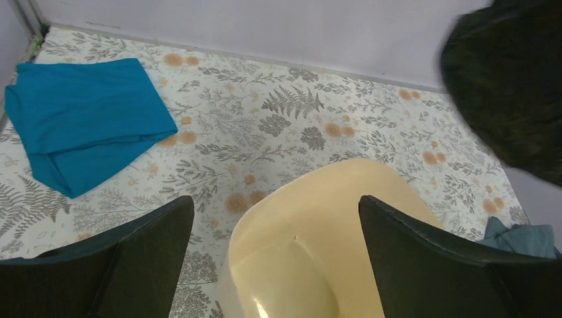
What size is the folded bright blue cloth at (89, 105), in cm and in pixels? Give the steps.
True size ≈ 23.8 cm
Opposite edges: (23, 145), (145, 73)
Apparent size = √((145 − 23)² + (145 − 73)²) = 142 px
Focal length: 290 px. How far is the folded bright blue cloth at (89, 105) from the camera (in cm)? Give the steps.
Distance from the camera = focal length × true size ÷ apparent size = 290 × 23.8 ÷ 142 = 48.6 cm
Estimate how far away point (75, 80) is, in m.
0.510
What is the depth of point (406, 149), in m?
0.698
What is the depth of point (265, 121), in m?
0.615
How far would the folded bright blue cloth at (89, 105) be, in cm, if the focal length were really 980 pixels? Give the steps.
Distance from the camera = focal length × true size ÷ apparent size = 980 × 23.8 ÷ 142 = 164.3 cm
